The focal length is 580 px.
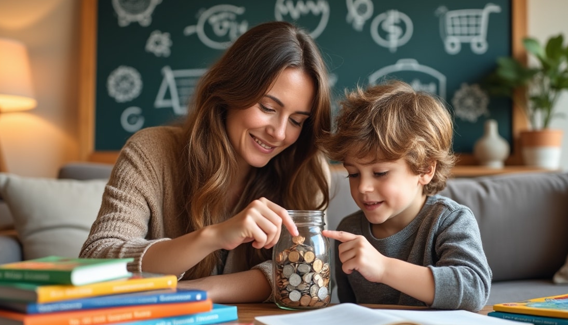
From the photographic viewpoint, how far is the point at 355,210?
2.17 metres

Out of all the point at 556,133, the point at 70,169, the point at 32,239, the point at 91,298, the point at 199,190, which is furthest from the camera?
the point at 556,133

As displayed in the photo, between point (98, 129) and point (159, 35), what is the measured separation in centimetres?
64

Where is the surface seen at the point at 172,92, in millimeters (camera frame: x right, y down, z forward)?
(-641, -400, 3368)

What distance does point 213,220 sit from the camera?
1487mm

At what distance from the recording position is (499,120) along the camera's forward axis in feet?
10.9

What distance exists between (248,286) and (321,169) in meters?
0.51

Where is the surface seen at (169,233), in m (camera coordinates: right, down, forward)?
(-0.30, 0.18, 1.52)

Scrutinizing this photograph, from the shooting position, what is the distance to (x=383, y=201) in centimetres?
135

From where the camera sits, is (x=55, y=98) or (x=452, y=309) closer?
(x=452, y=309)

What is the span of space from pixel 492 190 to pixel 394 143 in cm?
112

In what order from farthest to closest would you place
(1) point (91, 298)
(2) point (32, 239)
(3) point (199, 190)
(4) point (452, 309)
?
(2) point (32, 239) → (3) point (199, 190) → (4) point (452, 309) → (1) point (91, 298)

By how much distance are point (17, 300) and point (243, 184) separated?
3.03 feet

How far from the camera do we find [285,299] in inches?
44.3

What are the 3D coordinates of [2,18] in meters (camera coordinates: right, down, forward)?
(-1.64, -0.84, 3.41)

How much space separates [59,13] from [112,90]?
56 centimetres

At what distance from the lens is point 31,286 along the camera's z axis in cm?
77

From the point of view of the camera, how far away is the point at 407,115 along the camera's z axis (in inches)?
54.9

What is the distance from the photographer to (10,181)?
7.39 feet

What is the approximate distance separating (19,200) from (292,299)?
4.93ft

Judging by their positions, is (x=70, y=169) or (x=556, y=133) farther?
(x=556, y=133)

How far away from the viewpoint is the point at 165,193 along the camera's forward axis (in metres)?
1.51
